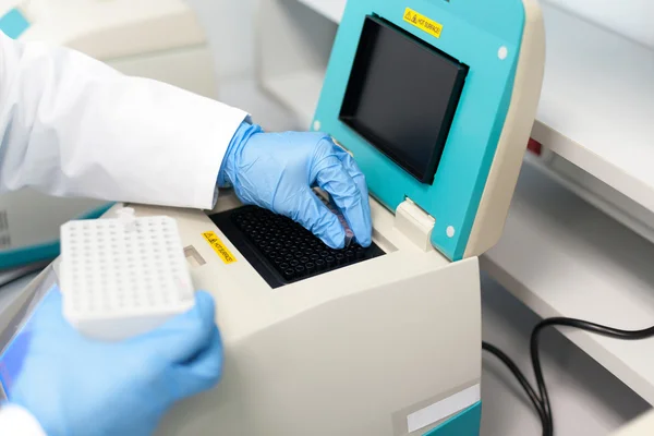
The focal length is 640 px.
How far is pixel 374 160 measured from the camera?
0.86m

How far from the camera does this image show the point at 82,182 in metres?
0.87

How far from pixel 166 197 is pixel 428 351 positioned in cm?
37

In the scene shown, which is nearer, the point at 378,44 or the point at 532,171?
the point at 378,44

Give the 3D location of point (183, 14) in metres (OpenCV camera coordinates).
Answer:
(-0.25, -0.36, 1.14)

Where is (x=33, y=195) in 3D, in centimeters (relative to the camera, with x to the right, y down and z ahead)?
(-50, -4, 110)

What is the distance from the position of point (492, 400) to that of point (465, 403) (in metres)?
0.25

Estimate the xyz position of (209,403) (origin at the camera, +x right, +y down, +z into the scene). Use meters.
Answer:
(-0.11, 0.17, 0.60)

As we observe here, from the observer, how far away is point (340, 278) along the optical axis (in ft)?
2.31

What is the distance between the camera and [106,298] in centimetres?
54

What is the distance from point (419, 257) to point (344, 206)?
4.5 inches

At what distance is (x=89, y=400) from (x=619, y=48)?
3.07 ft

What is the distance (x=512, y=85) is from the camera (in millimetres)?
669

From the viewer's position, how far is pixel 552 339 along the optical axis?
1.12 metres

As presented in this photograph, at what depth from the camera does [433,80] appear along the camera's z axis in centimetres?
77

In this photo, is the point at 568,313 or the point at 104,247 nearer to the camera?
the point at 104,247

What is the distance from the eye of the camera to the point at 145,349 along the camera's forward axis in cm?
52

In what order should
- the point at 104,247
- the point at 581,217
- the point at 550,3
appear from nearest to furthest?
the point at 104,247, the point at 581,217, the point at 550,3

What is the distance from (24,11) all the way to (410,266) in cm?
81

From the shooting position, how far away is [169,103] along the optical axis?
854mm

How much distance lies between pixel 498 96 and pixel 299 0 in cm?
69

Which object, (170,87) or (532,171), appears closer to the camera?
(170,87)

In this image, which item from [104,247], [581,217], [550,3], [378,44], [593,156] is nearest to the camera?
[104,247]
